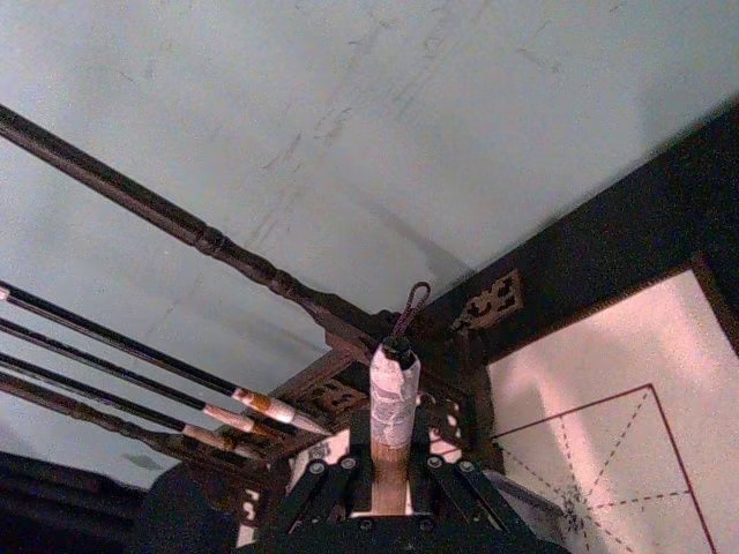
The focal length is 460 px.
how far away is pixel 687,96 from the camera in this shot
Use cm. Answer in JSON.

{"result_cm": 27.0}

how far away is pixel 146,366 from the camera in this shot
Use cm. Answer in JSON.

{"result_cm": 56.7}

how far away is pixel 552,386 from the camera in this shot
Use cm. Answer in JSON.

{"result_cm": 26.7}

